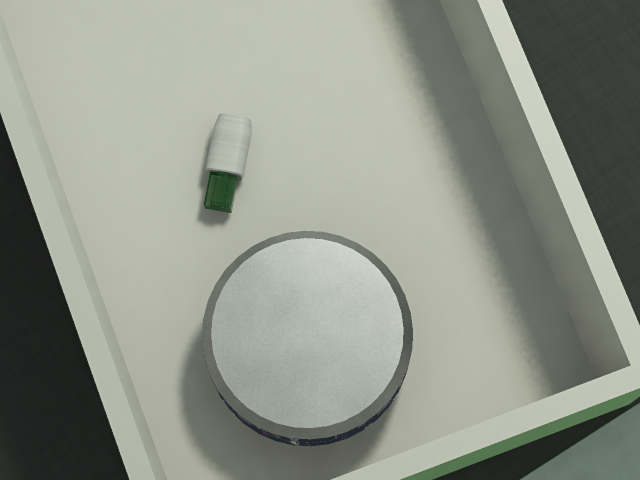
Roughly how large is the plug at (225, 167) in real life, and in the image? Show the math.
Actual span ≈ 4.2 cm
Opposite edges: (217, 210), (235, 115)
Span in pixels = √((235 - 217)² + (210 - 115)²) = 97 px
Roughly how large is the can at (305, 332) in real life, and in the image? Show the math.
Actual span ≈ 8.6 cm
Opposite edges: (260, 242), (356, 433)
Span in pixels = √((356 - 260)² + (433 - 242)²) = 214 px
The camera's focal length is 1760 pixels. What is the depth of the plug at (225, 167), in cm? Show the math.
Distance = focal length · actual span / span in pixels = 1760 · 4.2 / 97 = 76.2 cm
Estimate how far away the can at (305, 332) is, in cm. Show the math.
Distance = focal length · actual span / span in pixels = 1760 · 8.6 / 214 = 70.7 cm
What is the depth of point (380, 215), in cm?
74.8
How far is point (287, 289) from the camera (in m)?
0.706
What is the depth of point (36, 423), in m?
0.733
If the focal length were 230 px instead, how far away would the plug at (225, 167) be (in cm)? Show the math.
Distance = focal length · actual span / span in pixels = 230 · 4.2 / 97 = 10.0 cm
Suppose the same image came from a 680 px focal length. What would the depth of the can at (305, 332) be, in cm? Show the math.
Distance = focal length · actual span / span in pixels = 680 · 8.6 / 214 = 27.3 cm
